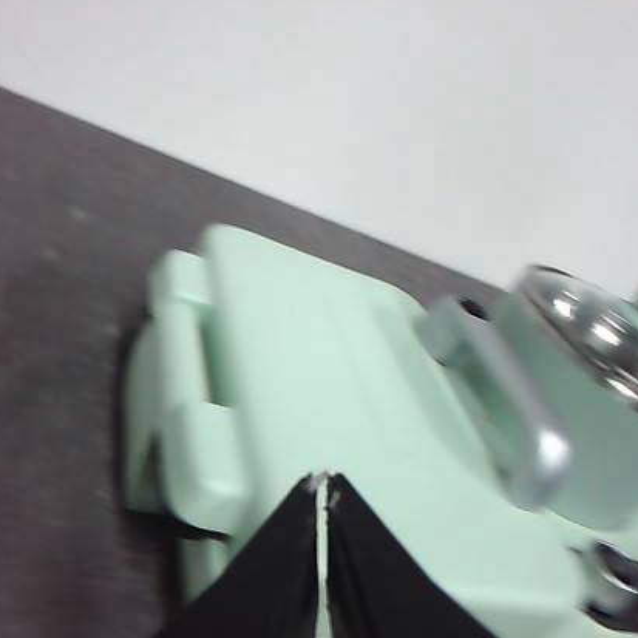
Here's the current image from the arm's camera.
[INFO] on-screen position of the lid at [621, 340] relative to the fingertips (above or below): Above
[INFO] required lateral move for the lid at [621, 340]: Right
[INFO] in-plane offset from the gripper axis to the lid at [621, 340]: 179 mm right, 84 mm down
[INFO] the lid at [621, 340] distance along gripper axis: 290 mm
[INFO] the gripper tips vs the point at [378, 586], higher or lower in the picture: Higher
